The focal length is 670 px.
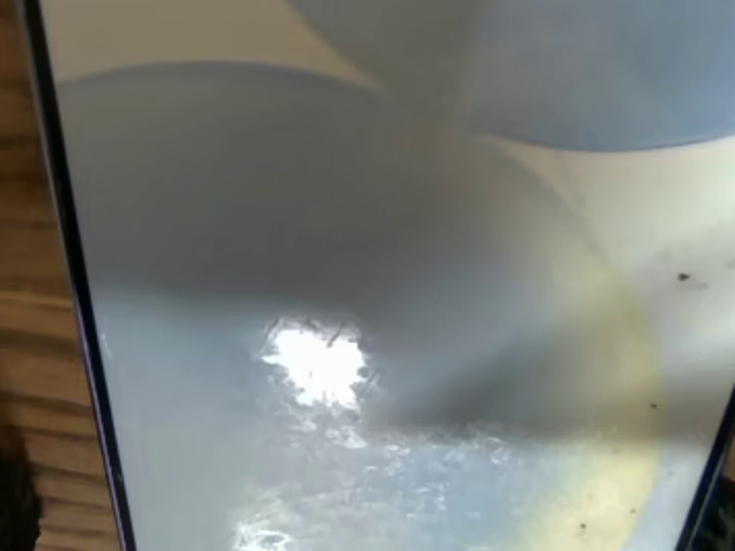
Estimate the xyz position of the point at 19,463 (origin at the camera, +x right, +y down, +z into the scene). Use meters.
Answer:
(-0.048, 0.026, 0.092)

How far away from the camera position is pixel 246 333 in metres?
0.081

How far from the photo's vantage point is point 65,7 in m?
0.065

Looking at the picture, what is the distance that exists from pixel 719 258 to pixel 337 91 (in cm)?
4.6

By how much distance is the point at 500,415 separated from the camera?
86 mm

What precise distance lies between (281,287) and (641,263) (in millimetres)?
41

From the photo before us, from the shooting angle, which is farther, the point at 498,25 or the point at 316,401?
the point at 316,401

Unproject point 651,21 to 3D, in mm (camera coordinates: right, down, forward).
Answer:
(27, -24, 64)

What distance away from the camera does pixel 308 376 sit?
84mm

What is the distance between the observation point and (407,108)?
6.9 cm

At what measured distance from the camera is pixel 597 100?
0.222 ft

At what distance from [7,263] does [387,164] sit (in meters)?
0.047

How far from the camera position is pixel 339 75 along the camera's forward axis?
67 millimetres

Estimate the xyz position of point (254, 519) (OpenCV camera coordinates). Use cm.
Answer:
(-1.6, 3.4, 9.5)

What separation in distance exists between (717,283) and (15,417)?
91 mm

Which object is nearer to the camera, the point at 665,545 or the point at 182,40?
the point at 182,40

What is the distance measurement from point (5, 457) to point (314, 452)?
0.138ft

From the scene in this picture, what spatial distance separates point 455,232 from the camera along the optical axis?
74 mm

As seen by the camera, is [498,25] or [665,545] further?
[665,545]

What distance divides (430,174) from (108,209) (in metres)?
0.036

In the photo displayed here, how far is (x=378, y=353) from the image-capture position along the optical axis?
0.082 metres
